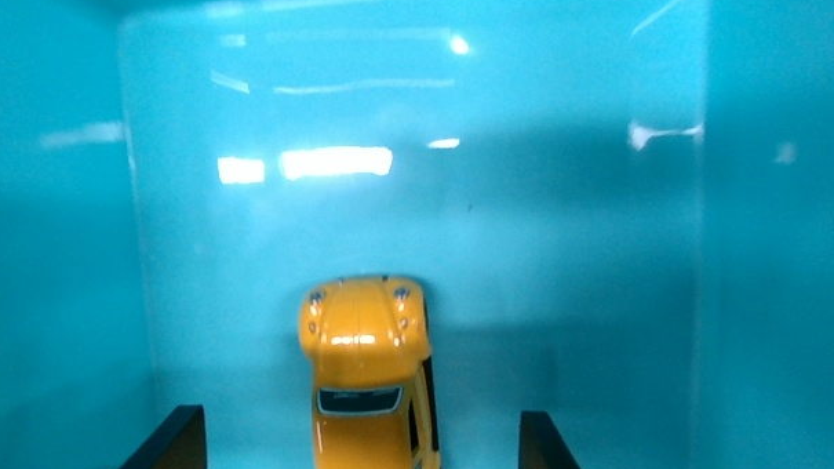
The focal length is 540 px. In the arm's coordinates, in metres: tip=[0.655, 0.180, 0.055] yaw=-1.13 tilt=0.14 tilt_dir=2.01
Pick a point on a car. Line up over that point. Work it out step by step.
Car: pixel (363, 335)
Where the gripper would land: (374, 417)
Offset right in the image ≈ -0.005 m
Offset up in the image ≈ 0.024 m
Image right, in the arm's axes = (cos(yaw), sin(yaw)) = (cos(-1.13), sin(-1.13)) = (0.427, -0.904)
Image up, in the arm's axes = (-sin(yaw), cos(yaw)) = (0.904, 0.427)
Move = offset right × image right + offset up × image up = -0.005 × (0.427, -0.904) + 0.024 × (0.904, 0.427) = (0.020, 0.015) m
New position = tip + move = (0.655, 0.180) + (0.020, 0.015) = (0.675, 0.195) m
Distance to move = √(0.020² + 0.015²) = 0.025 m
Lined up to begin with (within 0.02 m)? 0.025 ≥ 0.02, so no
